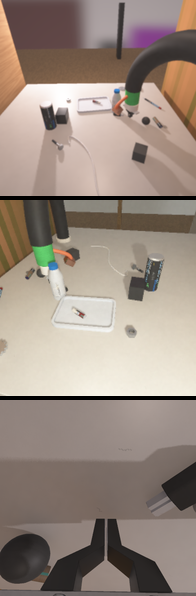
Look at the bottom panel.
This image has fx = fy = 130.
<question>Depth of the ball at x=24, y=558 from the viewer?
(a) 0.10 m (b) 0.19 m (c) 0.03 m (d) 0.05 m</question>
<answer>(a) 0.10 m</answer>
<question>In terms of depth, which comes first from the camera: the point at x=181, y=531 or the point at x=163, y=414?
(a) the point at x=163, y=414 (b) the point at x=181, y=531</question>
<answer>(a) the point at x=163, y=414</answer>
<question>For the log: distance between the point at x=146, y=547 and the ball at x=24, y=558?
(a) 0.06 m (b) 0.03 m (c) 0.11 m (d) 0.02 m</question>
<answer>(c) 0.11 m</answer>
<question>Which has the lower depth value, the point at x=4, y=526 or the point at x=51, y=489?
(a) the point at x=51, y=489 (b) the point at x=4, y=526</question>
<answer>(a) the point at x=51, y=489</answer>
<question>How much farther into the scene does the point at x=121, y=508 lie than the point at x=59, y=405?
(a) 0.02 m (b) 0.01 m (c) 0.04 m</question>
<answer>(c) 0.04 m</answer>
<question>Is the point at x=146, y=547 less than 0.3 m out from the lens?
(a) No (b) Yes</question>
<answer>(b) Yes</answer>
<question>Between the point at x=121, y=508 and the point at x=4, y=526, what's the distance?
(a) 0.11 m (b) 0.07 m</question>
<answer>(a) 0.11 m</answer>
